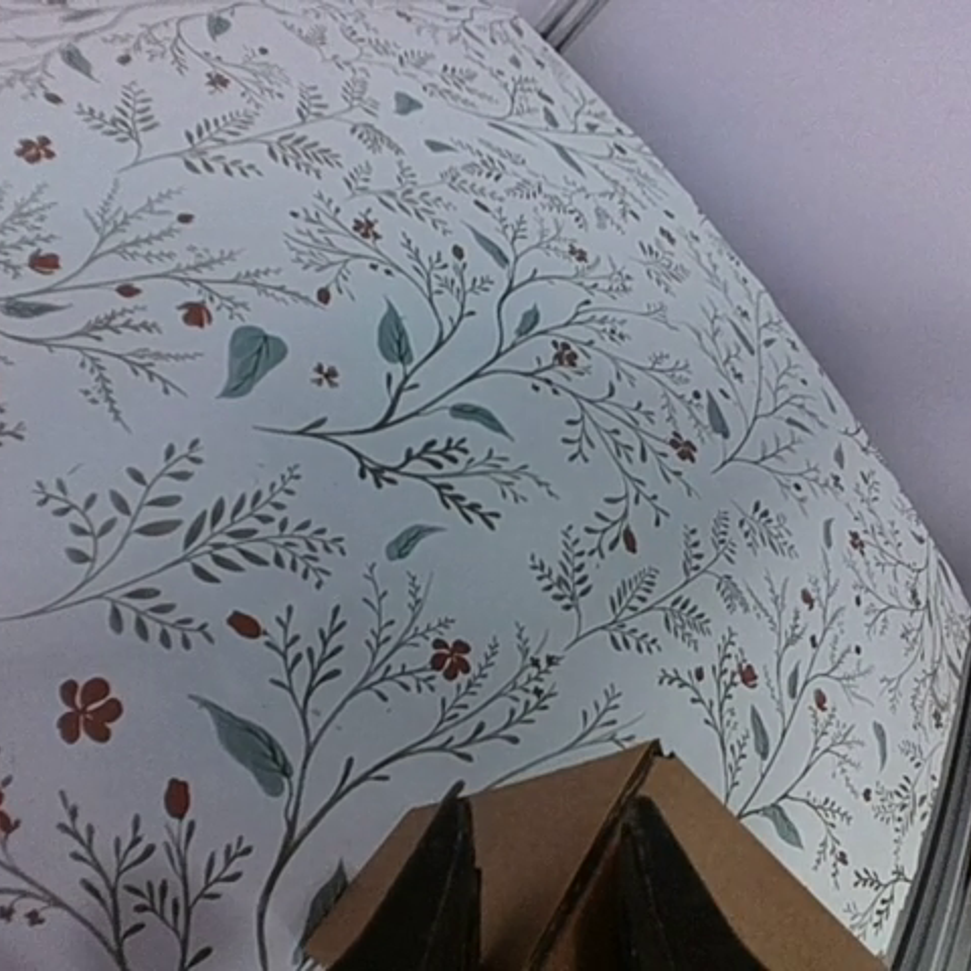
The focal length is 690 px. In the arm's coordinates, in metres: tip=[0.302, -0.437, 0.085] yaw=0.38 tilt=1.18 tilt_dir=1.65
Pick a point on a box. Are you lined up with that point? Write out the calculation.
Box: pixel (549, 828)
Going straight down, the gripper lands at: (490, 839)
Gap right in the picture ~ 0.007 m
Gap up in the picture ~ 0.002 m
Picture right, in the arm's axes = (cos(yaw), sin(yaw)) = (cos(0.38), sin(0.38)) = (0.929, 0.371)
Picture up, in the arm's axes = (-sin(yaw), cos(yaw)) = (-0.371, 0.929)
Move = gap right * picture right + gap up * picture up = 0.007 * (0.929, 0.371) + 0.002 * (-0.371, 0.929) = (0.006, 0.004) m
New position = tip + move = (0.302, -0.437) + (0.006, 0.004) = (0.308, -0.433) m
Distance to move = sqrt(0.006**2 + 0.004**2) = 0.007 m
Lined up (within 0.02 m)? 0.007 < 0.02, so yes
